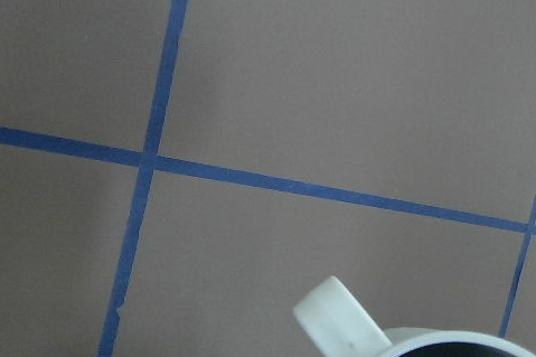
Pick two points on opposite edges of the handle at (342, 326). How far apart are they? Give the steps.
Real size: about 2.0 cm
Edge pixels: (317, 347), (364, 309)
Size in the image = sqrt((364 - 317)^2 + (347 - 309)^2) = 60 px
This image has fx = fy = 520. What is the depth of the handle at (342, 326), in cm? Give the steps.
Distance = focal length * real size / size in the image = 520 * 2.0 / 60 = 17.3 cm
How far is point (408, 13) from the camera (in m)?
0.424
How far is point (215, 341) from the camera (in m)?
0.388
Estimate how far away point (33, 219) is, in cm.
31.7
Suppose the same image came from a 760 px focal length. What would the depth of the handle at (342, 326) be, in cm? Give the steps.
Distance = focal length * real size / size in the image = 760 * 2.0 / 60 = 25.3 cm
